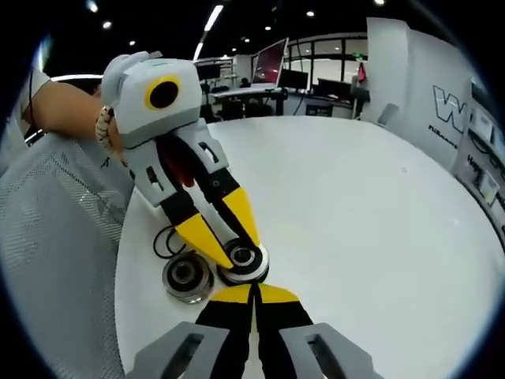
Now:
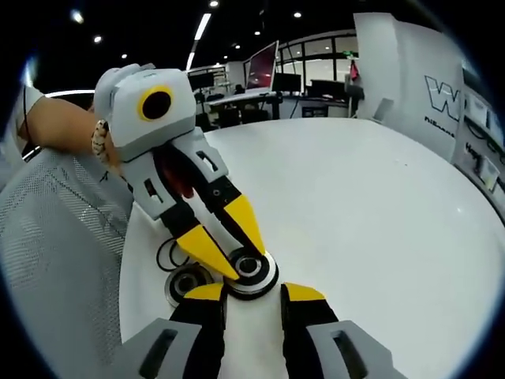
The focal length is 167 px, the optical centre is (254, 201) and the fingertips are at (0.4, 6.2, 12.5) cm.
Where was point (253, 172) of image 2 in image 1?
[253, 166]
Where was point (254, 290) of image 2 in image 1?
[247, 280]
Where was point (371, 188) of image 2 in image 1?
[368, 190]
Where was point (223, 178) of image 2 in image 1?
[223, 170]
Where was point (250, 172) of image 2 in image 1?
[250, 165]
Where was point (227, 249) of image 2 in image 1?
[223, 238]
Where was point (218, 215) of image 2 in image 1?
[217, 205]
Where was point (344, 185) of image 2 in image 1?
[342, 185]
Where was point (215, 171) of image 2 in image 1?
[215, 163]
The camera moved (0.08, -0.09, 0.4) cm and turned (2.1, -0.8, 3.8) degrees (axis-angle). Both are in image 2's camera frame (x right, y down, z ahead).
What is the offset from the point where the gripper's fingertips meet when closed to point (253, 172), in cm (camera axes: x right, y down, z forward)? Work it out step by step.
In image 1: (253, 166)
Lens distortion: small
With the camera's turn undone = (253, 166) rotated by (-2.1, 0.8, -3.8) degrees = (253, 172)
Shift in x = 253 - 253 = 0 px, too small to triangulate
Estimated depth: about 26.9 cm
Right of the camera = (x - centre x) * depth / focal length = (253 - 254) * 26.9 / 167 = -0.2 cm
Down from the camera = (y - centre y) * depth / focal length = (172 - 201) * 26.9 / 167 = -4.7 cm
Offset = (right, down, depth) - fingertips = (-0.2, -4.7, 26.9) - (0.4, 6.2, 12.5) = (-0.6, -10.9, 14.4) cm
Would closing now pinch that exact spot? no
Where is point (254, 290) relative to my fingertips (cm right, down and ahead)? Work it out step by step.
In image 1: (247, 280)
Lens distortion: small
With the camera's turn undone = (247, 280) rotated by (-2.1, 0.8, -3.8) degrees = (255, 288)
Shift in y = 288 - 290 = -2 px, too small to triangulate
Estimated depth: about 10.7 cm
Right of the camera: about 0.0 cm
Down from the camera: about 6.4 cm
Offset = (right, down, depth) - fingertips = (0.0, 6.4, 10.7) - (0.4, 6.2, 12.5) = (-0.4, 0.2, -1.8) cm
Would closing now pinch that exact spot? yes
